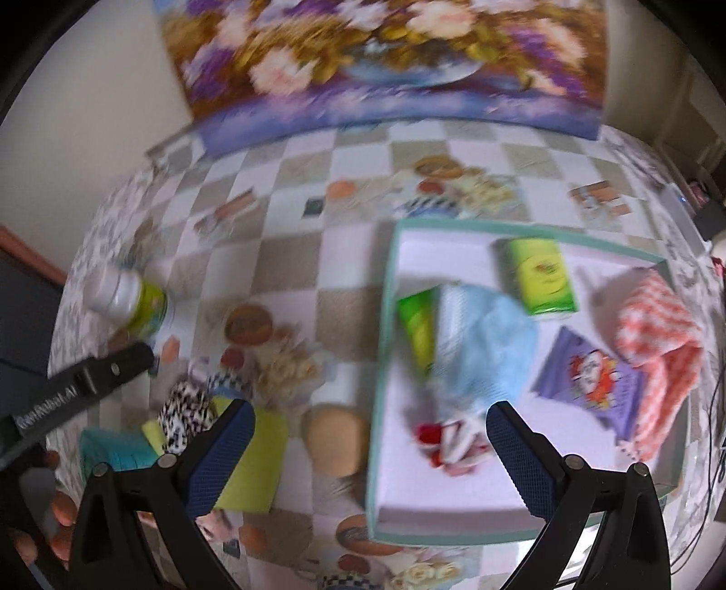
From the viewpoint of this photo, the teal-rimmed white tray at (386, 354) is 18.2 centimeters away.
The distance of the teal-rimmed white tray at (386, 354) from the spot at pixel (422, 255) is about 9.0 centimeters.
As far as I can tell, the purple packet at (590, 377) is 15.2 centimeters from the camera.
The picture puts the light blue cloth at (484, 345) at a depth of 15.0 centimeters.
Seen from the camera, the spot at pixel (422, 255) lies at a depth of 22.0 centimeters.
